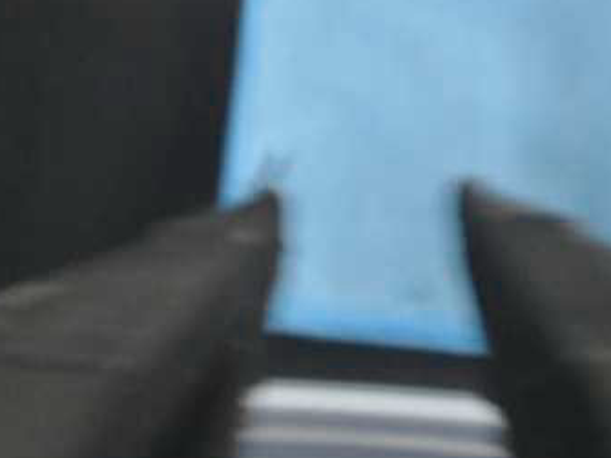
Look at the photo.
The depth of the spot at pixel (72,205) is 403mm.
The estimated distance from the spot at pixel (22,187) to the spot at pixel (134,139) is 41mm.
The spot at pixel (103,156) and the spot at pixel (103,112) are 16mm apart.
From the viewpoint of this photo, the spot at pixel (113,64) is 412mm away.
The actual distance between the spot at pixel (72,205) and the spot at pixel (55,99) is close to 39mm.
